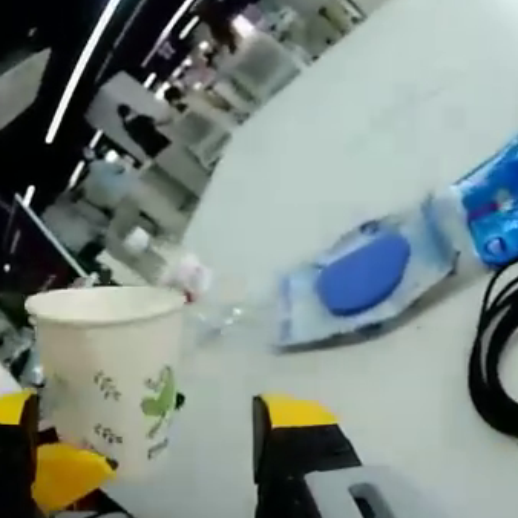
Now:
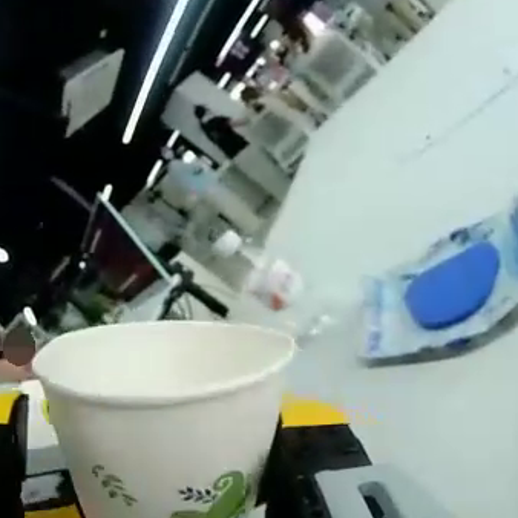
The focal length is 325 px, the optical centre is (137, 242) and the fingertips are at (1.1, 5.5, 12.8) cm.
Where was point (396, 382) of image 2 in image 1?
[309, 367]
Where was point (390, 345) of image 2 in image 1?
[301, 332]
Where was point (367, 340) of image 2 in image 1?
[278, 329]
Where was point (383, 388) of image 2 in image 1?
[298, 373]
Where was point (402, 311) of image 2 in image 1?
[313, 300]
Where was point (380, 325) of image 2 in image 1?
[292, 314]
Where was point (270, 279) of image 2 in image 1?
[180, 274]
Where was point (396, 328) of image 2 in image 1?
[307, 316]
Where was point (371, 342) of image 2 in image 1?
[283, 330]
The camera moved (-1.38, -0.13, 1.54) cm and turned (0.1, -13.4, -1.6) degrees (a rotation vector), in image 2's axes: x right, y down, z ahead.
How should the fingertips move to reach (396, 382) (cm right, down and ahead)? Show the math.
Same point in image 1: (309, 367)
Lens distortion: too large to triangulate
Estimated depth ≈ 19.5 cm
Right of the camera ≈ 22.5 cm
Down from the camera ≈ 12.1 cm
Offset = (right, down, depth) - fingertips = (22.5, 12.1, 19.5) - (1.1, 5.5, 12.8) = (21.4, 6.6, 6.7) cm
Between the fingers? no
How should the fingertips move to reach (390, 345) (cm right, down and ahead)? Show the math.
Same point in image 1: (301, 332)
Lens distortion: too large to triangulate
Estimated depth ≈ 22.2 cm
Right of the camera ≈ 23.4 cm
Down from the camera ≈ 9.5 cm
Offset = (right, down, depth) - fingertips = (23.4, 9.5, 22.2) - (1.1, 5.5, 12.8) = (22.3, 4.0, 9.4) cm
Between the fingers? no
